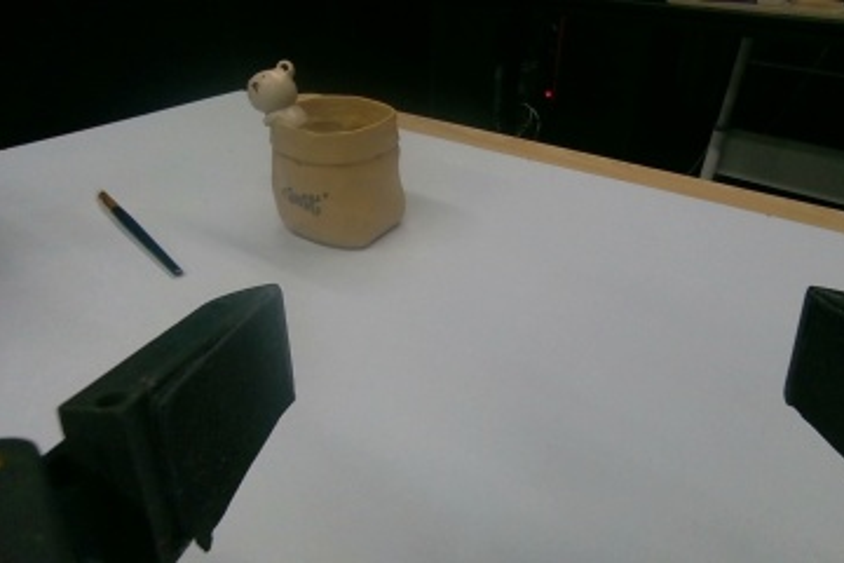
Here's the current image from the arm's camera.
### Determine the physical width of the small tan pouch-shaped holder at column 336, row 155. Reply in plain English.
3.0 in wide.

### What's the range from the camera to the small tan pouch-shaped holder at column 336, row 155? Reply in plain English.
It's roughly 11.4 in from the lens.

